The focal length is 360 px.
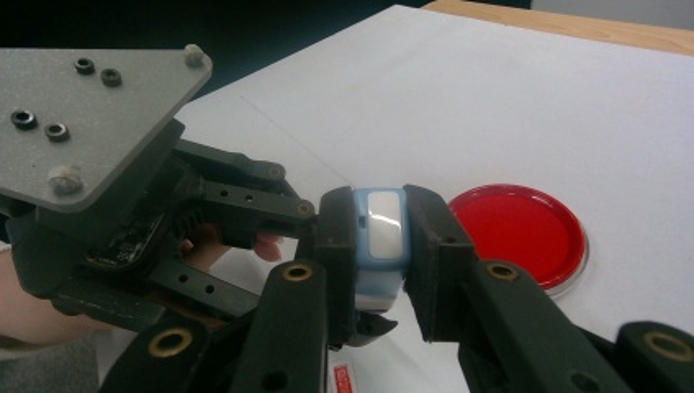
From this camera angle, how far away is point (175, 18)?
0.463m

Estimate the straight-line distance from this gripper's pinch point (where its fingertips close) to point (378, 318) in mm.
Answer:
45

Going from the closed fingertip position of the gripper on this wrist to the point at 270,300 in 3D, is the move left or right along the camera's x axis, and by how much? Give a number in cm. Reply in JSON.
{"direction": "left", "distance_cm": 2.2}

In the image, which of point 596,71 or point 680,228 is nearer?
point 680,228

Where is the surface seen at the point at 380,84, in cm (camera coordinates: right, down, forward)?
(3.7, -12.0, 38.3)

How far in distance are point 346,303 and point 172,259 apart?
0.081 meters

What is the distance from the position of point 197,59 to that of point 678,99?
343mm

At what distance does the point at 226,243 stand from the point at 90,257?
0.215 feet

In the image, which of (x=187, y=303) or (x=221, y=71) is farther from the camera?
(x=221, y=71)

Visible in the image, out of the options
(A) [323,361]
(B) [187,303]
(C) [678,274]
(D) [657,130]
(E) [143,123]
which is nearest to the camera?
(A) [323,361]

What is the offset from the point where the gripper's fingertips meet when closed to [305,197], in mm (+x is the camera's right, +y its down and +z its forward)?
(-41, -5, 167)

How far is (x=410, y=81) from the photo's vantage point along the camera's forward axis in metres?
0.375

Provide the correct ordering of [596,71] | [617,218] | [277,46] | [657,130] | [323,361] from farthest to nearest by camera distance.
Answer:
[277,46], [596,71], [657,130], [617,218], [323,361]

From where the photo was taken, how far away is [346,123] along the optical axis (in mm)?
342

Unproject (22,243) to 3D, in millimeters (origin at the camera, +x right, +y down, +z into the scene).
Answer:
(-103, 15, 112)

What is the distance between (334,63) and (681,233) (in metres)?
0.369

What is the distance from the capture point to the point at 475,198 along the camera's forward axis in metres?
0.224

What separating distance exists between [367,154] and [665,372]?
261 mm

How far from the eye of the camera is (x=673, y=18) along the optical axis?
4.038 ft

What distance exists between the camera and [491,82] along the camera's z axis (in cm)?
34.1

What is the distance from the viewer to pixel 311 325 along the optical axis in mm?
57

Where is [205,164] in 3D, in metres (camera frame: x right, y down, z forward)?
(-0.059, -0.013, 0.149)

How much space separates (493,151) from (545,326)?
0.237m

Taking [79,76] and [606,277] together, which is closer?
[79,76]

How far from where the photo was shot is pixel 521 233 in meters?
0.200

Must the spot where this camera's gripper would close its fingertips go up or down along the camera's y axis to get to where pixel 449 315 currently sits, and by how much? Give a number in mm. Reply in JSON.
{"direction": "down", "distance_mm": 19}

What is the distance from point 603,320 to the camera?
0.560 ft
